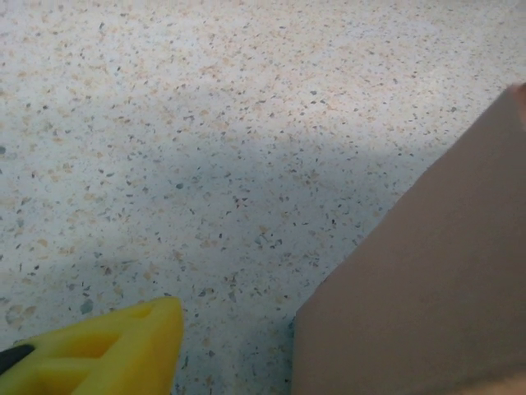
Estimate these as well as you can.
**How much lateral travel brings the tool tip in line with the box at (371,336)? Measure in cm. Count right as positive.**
2.3

